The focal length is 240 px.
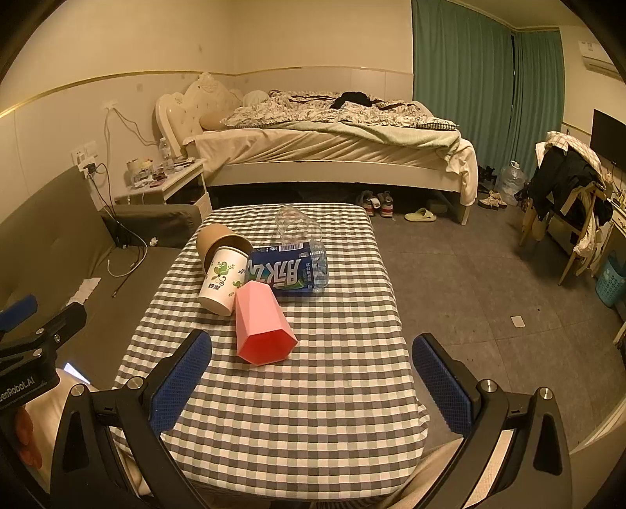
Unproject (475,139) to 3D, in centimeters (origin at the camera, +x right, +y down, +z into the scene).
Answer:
(209.6, -158.9, 230.0)

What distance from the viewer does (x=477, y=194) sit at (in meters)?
1.89

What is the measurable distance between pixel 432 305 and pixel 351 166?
0.89 meters

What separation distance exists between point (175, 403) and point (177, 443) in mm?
205

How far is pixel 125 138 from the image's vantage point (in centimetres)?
92.7

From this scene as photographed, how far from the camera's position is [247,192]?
1.74 m

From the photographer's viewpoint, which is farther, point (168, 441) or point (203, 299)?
point (203, 299)

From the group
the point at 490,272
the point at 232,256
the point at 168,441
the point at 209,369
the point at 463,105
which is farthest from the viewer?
the point at 463,105

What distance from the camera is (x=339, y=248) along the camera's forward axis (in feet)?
1.45

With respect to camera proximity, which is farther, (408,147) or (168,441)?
(408,147)

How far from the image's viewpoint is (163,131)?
1149 mm

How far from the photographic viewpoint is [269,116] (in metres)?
1.31

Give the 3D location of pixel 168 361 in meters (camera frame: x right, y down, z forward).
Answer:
(-0.056, 0.039, 0.076)

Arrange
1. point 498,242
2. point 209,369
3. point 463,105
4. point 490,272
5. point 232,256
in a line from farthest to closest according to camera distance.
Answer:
point 463,105
point 498,242
point 490,272
point 232,256
point 209,369

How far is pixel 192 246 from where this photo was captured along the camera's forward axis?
1.495ft

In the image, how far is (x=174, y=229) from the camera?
0.80 meters

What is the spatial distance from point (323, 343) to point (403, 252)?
109.3cm

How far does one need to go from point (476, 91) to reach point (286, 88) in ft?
7.75

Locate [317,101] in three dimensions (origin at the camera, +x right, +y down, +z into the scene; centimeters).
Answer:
(3.8, -138.8, 174.1)

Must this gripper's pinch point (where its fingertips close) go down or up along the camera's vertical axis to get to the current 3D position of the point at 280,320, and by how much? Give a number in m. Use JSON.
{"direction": "down", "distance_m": 0.025}

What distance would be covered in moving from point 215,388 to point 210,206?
4.625 ft

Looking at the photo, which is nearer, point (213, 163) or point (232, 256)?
point (232, 256)

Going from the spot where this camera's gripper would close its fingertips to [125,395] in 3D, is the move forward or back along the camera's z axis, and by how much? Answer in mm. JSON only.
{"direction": "back", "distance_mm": 76}

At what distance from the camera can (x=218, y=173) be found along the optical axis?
140.4 cm

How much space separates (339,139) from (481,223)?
1259 millimetres

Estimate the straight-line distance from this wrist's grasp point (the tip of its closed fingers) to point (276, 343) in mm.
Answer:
138

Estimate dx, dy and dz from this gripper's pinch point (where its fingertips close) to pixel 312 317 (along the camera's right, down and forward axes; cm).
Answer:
(-0.3, 3.8, 19.5)
